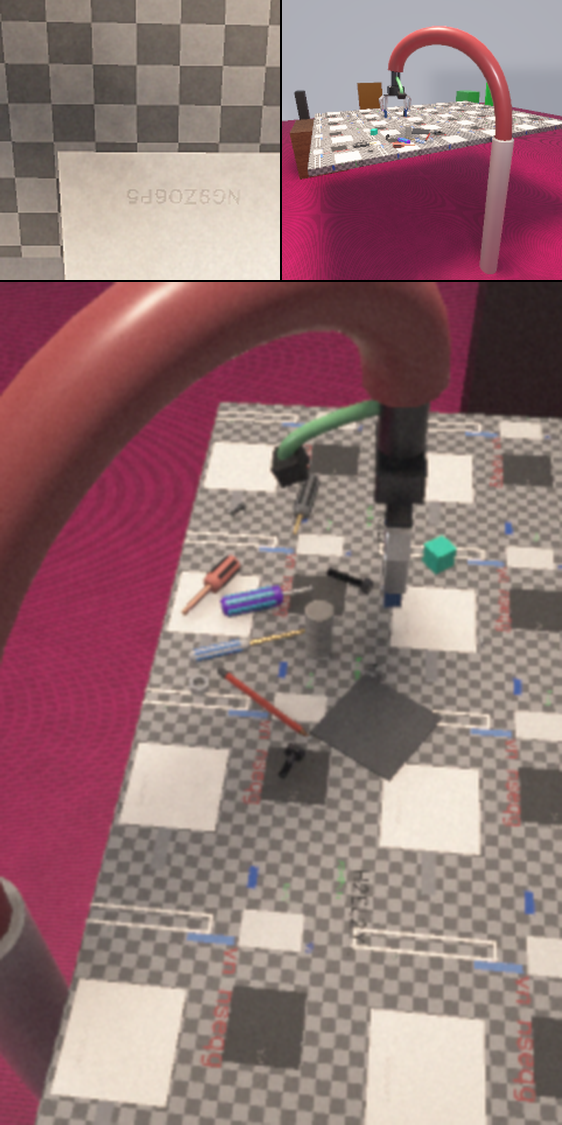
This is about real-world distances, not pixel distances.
As the crow flies, point <214, 179> to point <239, 225> is 1.8 centimeters.
Relative to the camera, point <239, 225> sits at a depth of 22.7 centimeters.
Taking depth into account, point <231, 159> and point <207, 187> are 1.1 centimeters apart.
Between point <21, 162> and point <184, 74>, the distance is 5.5 centimeters.
The distance from the camera to point <21, 162> is 21.9 centimeters.
Measured from the camera, point <184, 74> is 20.5 centimeters away.
